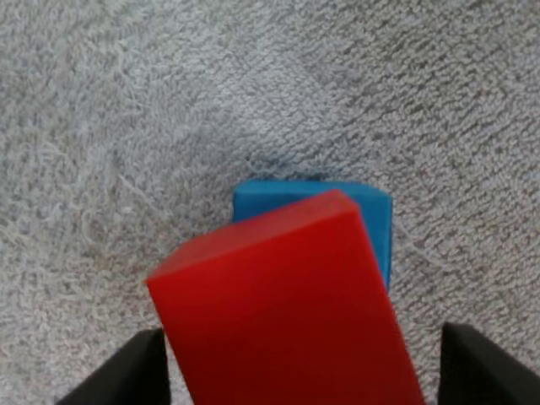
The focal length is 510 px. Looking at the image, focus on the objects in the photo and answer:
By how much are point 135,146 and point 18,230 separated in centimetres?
4.8

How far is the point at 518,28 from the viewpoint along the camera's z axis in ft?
0.537

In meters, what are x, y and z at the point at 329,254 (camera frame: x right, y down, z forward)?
(0.010, 0.008, 0.096)

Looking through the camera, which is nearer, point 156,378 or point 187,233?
point 156,378

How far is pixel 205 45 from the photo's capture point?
0.163 metres

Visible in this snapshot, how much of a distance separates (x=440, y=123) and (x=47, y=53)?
0.416 feet

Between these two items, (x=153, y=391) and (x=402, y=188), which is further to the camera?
(x=402, y=188)

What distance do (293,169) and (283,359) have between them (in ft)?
0.270

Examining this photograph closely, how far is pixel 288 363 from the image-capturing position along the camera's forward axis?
0.098 metres

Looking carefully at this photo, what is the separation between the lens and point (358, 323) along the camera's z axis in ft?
0.320

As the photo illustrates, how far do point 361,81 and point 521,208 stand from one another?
6.7cm

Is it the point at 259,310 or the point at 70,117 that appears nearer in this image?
the point at 259,310

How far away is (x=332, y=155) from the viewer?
6.61 inches

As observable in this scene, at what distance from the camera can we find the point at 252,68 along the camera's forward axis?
16.4cm

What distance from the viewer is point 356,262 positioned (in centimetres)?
9.6

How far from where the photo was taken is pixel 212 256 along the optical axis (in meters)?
0.095

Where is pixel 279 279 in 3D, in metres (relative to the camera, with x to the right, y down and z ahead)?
(0.001, 0.013, 0.096)

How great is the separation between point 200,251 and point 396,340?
0.042 metres

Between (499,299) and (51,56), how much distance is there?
6.54 inches

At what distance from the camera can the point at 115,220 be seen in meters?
0.170

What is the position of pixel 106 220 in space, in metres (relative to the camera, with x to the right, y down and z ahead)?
(-0.056, 0.003, 0.170)
